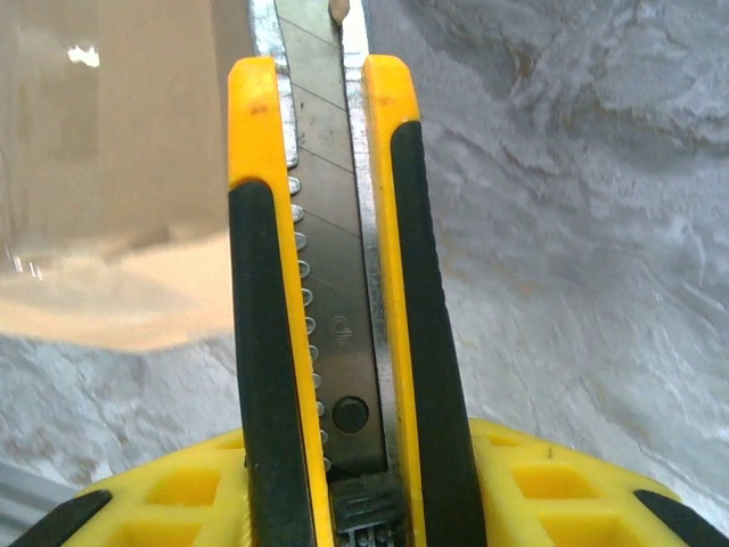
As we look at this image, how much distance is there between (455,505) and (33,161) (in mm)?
159

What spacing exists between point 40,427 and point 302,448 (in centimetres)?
32.2

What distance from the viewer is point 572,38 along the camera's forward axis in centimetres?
31.3

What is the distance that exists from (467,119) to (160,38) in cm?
21.4

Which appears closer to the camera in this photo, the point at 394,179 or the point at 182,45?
the point at 394,179

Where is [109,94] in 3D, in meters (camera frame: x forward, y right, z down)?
(0.145, -0.084, -0.059)

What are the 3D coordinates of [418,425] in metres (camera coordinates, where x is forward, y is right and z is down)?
(0.066, 0.008, 0.023)

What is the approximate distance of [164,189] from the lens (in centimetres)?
13.5

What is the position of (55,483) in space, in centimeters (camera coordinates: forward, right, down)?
(28.4, -20.0, 13.5)

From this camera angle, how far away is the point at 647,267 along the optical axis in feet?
0.873

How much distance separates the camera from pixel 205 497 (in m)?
0.069

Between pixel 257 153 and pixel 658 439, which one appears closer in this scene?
pixel 257 153

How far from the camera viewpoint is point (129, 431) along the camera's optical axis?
285 millimetres

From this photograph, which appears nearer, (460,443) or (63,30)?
(460,443)

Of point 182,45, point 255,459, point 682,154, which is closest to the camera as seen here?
point 255,459

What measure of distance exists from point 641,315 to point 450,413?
9.62 inches

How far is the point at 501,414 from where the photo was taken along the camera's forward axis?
25.7cm

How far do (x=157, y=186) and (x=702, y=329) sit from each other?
28.9cm

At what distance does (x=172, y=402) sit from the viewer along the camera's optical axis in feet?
0.939

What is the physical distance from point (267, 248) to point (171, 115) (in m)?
0.102

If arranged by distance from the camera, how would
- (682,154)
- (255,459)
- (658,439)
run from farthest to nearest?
(682,154) → (658,439) → (255,459)

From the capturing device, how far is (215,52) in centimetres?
14.8

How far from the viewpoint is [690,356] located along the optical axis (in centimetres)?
25.0
